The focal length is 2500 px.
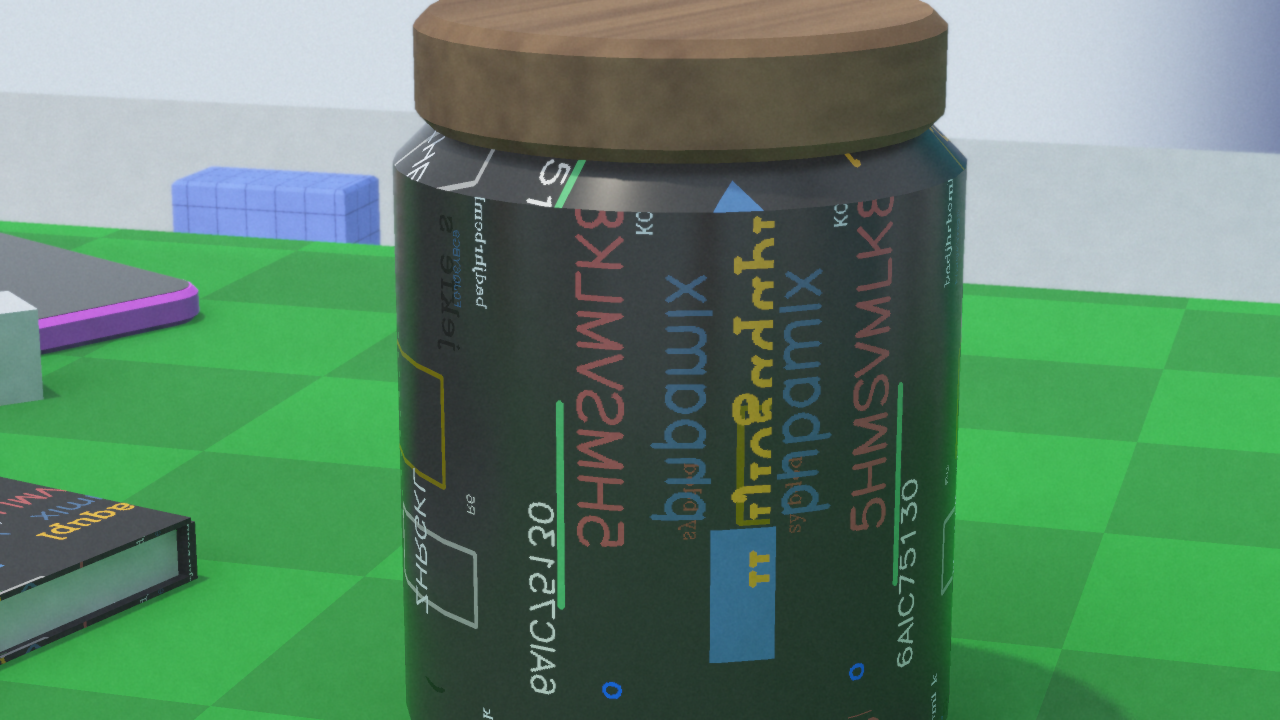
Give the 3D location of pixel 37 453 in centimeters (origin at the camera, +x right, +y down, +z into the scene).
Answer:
(-11.8, 1.8, 48.8)

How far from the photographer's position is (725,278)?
301 millimetres

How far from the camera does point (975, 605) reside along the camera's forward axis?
40.6 cm

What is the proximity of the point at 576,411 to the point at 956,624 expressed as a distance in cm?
11.4

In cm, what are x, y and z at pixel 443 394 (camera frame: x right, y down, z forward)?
(-2.5, 0.4, 32.0)

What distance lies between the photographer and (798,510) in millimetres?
311

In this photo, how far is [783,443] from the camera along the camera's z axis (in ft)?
1.010

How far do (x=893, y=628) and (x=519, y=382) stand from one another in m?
0.059

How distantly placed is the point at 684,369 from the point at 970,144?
4.676 meters

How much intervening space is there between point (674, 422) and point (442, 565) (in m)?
0.042

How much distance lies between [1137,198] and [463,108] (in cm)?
417.7

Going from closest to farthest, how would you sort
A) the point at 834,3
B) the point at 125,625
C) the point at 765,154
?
the point at 765,154
the point at 834,3
the point at 125,625

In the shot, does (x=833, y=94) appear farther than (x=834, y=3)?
No

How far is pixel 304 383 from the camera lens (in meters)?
0.538

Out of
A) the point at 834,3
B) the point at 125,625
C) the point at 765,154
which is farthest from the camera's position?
the point at 125,625

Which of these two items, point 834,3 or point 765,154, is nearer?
point 765,154

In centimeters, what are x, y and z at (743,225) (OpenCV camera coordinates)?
(1.2, -1.6, 30.0)

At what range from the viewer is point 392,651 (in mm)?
387

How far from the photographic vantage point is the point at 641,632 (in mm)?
313

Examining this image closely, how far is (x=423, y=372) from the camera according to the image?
324 mm

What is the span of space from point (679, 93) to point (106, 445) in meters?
0.230

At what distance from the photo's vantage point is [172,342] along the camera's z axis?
0.572 meters

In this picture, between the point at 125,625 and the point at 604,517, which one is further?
the point at 125,625
